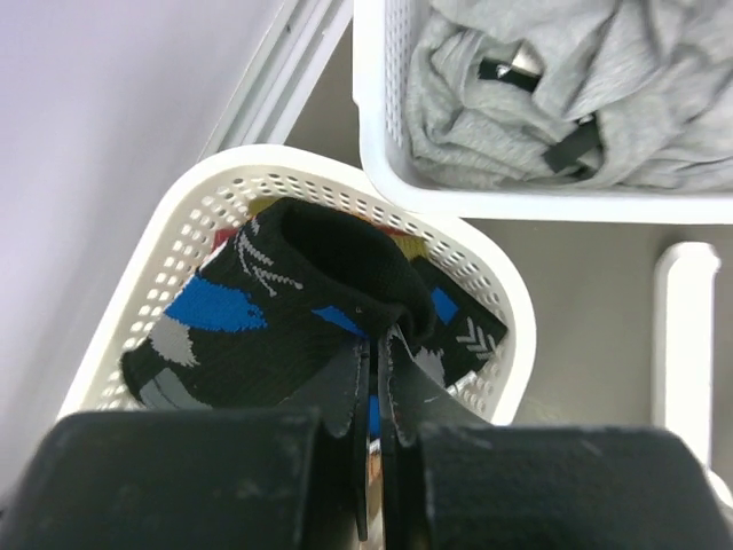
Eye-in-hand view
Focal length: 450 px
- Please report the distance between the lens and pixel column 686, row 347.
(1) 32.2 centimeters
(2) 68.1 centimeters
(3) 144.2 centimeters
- (1)
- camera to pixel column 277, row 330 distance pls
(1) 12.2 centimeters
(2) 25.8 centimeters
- (1)
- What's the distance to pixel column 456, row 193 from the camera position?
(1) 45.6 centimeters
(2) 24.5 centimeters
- (2)
